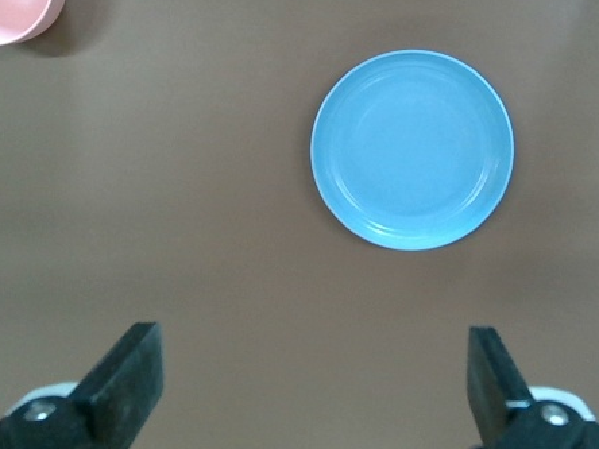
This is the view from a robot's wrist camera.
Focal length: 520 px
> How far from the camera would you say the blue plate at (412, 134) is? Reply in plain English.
Close to 53.2cm.
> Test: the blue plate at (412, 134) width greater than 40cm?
No.
